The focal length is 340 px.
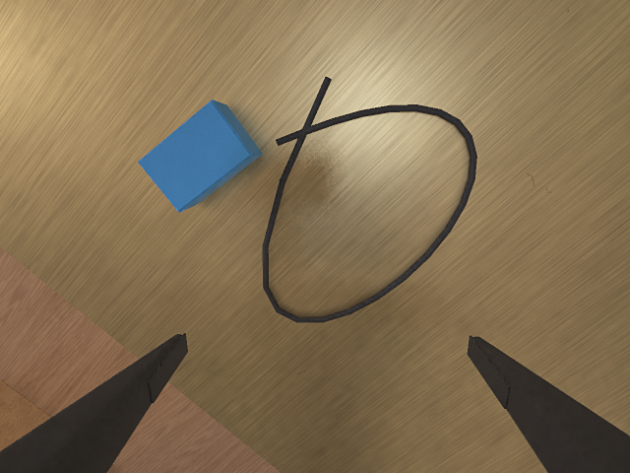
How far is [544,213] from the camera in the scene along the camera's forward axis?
20.2cm

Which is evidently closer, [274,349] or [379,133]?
[379,133]

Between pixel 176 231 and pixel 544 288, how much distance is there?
23.5 cm

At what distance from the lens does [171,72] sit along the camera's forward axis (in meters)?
0.192

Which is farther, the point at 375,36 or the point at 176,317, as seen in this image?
the point at 176,317

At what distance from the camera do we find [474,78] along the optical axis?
185mm

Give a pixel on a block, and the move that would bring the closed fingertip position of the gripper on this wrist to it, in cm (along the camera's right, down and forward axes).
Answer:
(200, 156), offset (-6.3, -8.3, 4.4)

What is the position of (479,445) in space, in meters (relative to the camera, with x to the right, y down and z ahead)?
(0.120, 0.152, 0.247)

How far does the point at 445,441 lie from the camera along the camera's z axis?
0.814 feet

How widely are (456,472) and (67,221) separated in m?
0.325

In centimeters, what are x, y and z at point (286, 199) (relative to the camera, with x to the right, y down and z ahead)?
(-1.7, -2.2, 20.7)

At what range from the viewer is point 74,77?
19.5 centimetres

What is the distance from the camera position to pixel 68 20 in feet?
0.614

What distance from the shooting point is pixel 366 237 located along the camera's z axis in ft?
0.692

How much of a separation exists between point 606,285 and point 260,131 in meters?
0.232

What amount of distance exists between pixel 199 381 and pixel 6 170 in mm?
184

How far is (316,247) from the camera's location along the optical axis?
21.4 centimetres
